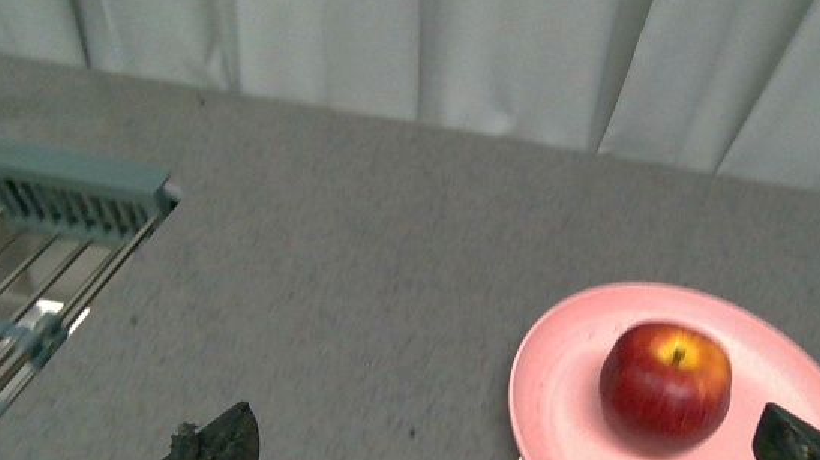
To turn away from the apple, should the wrist camera pan right or left?
(A) right
(B) left
(B) left

If the gripper needs to reach the apple, does it go right or left from the camera's viewpoint?
(A) right
(B) left
(A) right

